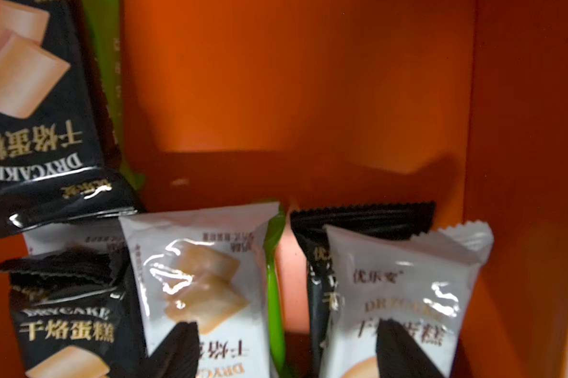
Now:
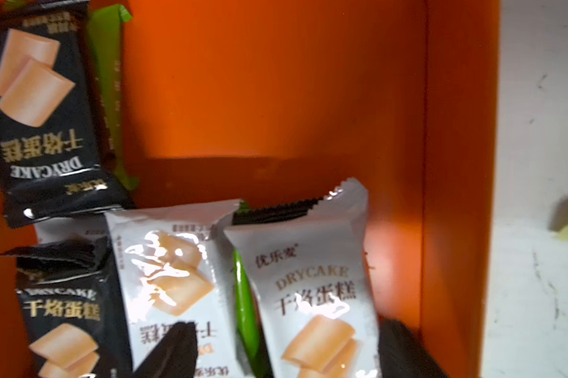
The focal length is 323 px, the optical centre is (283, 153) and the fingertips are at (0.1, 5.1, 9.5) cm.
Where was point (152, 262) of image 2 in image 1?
[176, 275]
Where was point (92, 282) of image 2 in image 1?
[105, 299]
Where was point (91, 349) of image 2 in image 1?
[101, 373]
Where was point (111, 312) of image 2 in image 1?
[126, 332]
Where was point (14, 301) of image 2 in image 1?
[7, 323]
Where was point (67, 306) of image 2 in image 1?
[73, 327]
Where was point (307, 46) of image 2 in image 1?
[342, 23]
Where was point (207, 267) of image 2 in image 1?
[243, 281]
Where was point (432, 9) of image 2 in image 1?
out of view
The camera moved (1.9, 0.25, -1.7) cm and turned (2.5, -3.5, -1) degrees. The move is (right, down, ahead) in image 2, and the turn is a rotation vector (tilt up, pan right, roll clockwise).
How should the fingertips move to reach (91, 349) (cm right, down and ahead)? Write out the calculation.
Match in image 1: (101, 373)
Lens distortion: small
With the camera's turn undone = (101, 373) rotated by (-2.5, 3.5, 1) degrees = (117, 384)
Parallax in y = 384 - 349 = 35 px
Pixels from centre = 384 - 153 = 231 px
Depth = (focal length * move down - pixels from centre * move ahead) / parallax = (323 * 0.25 - 231 * (-1.7)) / 35 = (80.75 - (-392.7)) / 35 = 473.45 / 35 = 13.5 cm
Right of the camera ≈ -8.0 cm
Down from the camera ≈ 7.7 cm
Offset = (right, down, depth) - fingertips = (-8.0, 7.7, 13.5) - (0.1, 5.1, 9.5) = (-8.1, 2.6, 4.0) cm
Between the fingers? no
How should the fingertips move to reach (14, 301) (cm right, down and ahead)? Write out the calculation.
Match in image 1: (7, 323)
Lens distortion: small
With the camera's turn undone = (7, 323) rotated by (-2.5, 3.5, 1) degrees = (31, 328)
Parallax in y = 328 - 301 = 27 px
Pixels from centre = 328 - 153 = 175 px
Depth = (focal length * move down - pixels from centre * move ahead) / parallax = (323 * 0.25 - 175 * (-1.7)) / 27 = (80.75 - (-297.5)) / 27 = 378.25 / 27 = 14.0 cm
Right of the camera ≈ -11.7 cm
Down from the camera ≈ 6.0 cm
Offset = (right, down, depth) - fingertips = (-11.7, 6.0, 14.0) - (0.1, 5.1, 9.5) = (-11.8, 0.9, 4.5) cm
Between the fingers? no
